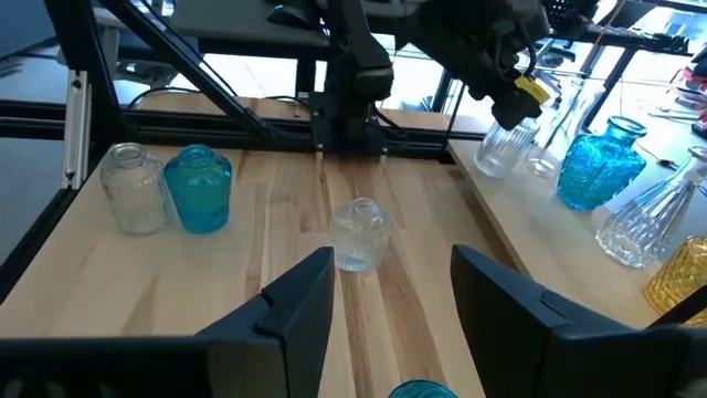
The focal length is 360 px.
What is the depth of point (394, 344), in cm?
35.8
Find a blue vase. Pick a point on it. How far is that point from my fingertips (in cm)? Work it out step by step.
Where the fingertips would meet: at (395, 260), depth ≈ 10.9 cm
Blue vase: at (197, 171), depth ≈ 38.0 cm
Ahead = object depth - fingertip depth = 38.0 - 10.9 = 27.1 cm
Right of the fingertips ≈ -18.6 cm
Down from the fingertips ≈ -4.8 cm
Total distance = √(ahead² + right² + down²) = √(27.1² + (-18.6)² + (-4.8)²) = 33.2 cm
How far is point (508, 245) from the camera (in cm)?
43.9
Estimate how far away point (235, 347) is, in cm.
4.1
